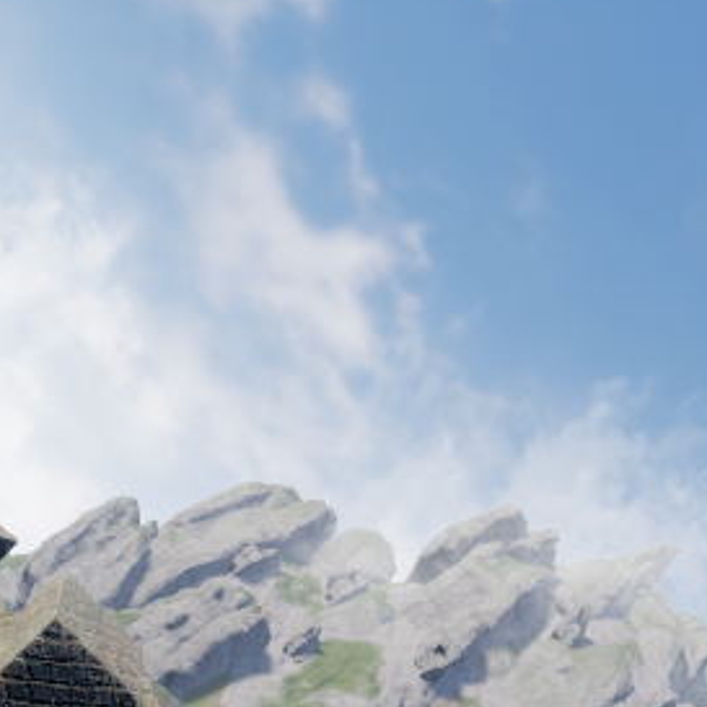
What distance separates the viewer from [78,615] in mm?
8528

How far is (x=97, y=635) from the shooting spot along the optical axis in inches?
336

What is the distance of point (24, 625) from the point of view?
832 cm

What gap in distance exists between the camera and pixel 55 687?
7826mm
